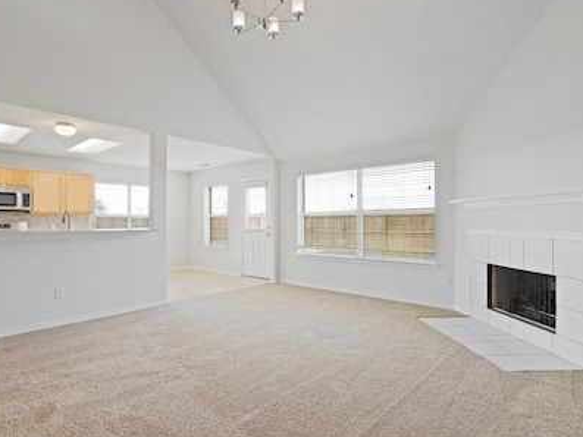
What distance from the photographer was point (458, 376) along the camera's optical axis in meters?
2.99

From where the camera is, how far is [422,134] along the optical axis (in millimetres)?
5559

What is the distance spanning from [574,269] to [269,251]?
5.02 m

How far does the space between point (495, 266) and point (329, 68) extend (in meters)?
3.14

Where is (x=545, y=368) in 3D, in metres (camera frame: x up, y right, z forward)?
(-1.23, 2.05, 3.21)

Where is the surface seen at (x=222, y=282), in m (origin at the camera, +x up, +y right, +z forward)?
(-1.26, -1.40, 7.27)

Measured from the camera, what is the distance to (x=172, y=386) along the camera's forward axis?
264cm

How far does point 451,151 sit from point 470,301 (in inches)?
80.3

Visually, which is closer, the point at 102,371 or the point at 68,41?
the point at 102,371

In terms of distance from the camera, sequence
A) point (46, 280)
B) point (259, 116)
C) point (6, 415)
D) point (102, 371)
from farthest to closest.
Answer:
1. point (259, 116)
2. point (46, 280)
3. point (102, 371)
4. point (6, 415)

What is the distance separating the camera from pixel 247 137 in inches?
257

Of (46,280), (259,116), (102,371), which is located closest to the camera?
(102,371)

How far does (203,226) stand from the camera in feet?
29.6

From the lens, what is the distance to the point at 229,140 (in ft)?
20.4

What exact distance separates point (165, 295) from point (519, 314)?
4.35 metres

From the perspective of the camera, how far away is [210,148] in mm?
6304

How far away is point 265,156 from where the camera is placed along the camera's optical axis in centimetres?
716

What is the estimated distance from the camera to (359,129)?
582 cm

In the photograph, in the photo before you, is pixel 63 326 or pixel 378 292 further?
pixel 378 292

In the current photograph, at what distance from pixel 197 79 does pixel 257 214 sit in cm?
324

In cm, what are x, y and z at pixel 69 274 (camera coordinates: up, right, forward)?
(-67, -265, 424)

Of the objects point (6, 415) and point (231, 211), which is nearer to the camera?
point (6, 415)

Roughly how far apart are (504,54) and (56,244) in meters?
5.37
